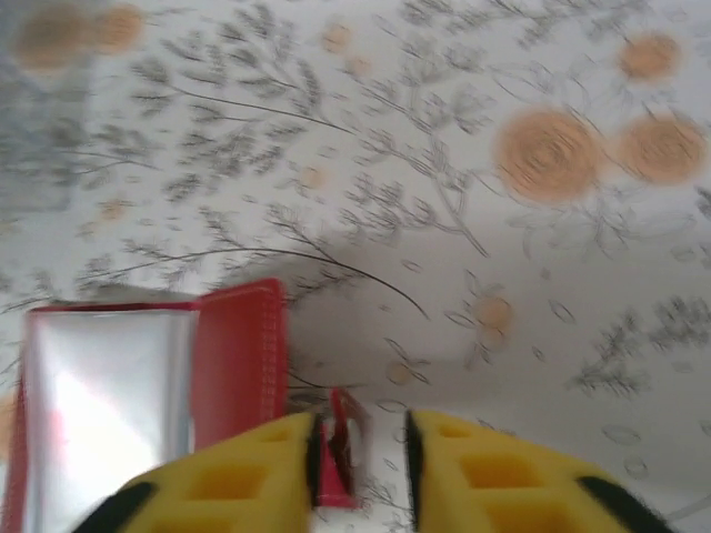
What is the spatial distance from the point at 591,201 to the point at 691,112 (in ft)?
0.166

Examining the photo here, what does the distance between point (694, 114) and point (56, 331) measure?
0.861 feet

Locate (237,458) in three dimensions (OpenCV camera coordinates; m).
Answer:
(-0.020, 0.031, 0.070)

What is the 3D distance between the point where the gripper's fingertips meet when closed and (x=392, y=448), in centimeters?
7.6

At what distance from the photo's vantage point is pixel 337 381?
16.9 centimetres

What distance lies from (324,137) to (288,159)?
19 millimetres

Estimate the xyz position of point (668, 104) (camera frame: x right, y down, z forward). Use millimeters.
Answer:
(119, -62, 164)

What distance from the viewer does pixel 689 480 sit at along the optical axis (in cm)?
14.2

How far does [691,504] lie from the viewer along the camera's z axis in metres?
0.141

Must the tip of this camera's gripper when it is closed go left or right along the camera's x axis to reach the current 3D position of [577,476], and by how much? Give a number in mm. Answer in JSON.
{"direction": "right", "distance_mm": 31}

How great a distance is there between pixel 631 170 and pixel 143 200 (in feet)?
0.678

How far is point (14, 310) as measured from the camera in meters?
0.203

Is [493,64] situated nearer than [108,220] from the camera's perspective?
Yes

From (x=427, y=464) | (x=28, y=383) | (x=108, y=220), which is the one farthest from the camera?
(x=108, y=220)

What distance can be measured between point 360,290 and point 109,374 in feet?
0.339

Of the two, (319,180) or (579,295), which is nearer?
(579,295)

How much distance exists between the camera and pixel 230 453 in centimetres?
7.2

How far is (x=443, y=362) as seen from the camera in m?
0.163

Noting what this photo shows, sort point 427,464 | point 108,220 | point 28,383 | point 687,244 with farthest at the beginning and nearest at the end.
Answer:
1. point 108,220
2. point 28,383
3. point 687,244
4. point 427,464

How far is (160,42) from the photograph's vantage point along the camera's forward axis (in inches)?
8.45

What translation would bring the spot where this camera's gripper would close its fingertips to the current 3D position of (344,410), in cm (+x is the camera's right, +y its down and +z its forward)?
(-0.6, 2.0, 7.3)

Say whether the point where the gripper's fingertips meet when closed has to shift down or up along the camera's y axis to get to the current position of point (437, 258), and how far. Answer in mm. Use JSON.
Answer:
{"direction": "up", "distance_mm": 39}

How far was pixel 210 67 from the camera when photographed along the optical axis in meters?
0.206

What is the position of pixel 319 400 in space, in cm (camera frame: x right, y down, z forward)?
(-1.5, 5.2, 16.9)

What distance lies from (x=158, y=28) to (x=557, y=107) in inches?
7.65

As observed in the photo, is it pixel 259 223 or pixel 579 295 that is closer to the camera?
pixel 579 295

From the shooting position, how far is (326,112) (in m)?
0.191
